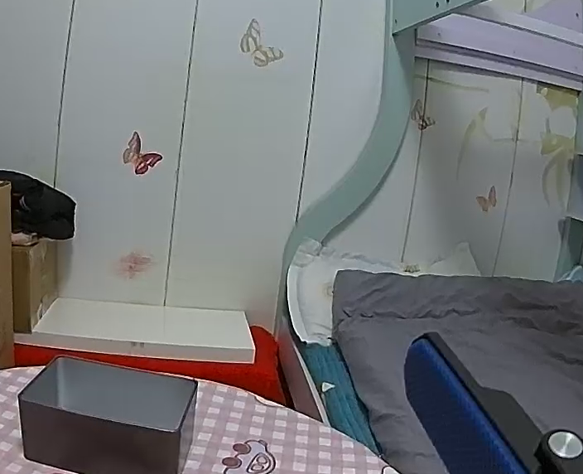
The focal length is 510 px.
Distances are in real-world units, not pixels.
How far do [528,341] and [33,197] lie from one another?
1377mm

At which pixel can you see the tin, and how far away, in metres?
[108, 433], 0.374 metres

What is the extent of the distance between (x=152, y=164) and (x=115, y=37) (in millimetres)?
418

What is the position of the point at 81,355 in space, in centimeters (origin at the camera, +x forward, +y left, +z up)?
(127.8, 55.4, -33.2)

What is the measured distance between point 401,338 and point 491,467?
1.228 m

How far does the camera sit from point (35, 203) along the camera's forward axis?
1.235 meters

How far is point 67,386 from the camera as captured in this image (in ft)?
1.343

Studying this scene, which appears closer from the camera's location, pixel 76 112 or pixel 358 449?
pixel 358 449

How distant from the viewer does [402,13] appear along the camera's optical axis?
57.15 inches

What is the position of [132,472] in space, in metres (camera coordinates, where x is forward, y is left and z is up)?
(0.383, 0.124, -0.201)

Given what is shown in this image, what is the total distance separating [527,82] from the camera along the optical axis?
1700 millimetres

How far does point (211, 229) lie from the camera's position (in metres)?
1.620

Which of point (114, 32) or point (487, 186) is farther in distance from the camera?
point (487, 186)

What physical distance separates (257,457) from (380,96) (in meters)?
1.372

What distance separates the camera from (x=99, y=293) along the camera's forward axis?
159.4cm

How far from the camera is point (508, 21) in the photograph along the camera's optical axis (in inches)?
48.27

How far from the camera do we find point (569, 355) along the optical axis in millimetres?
1182
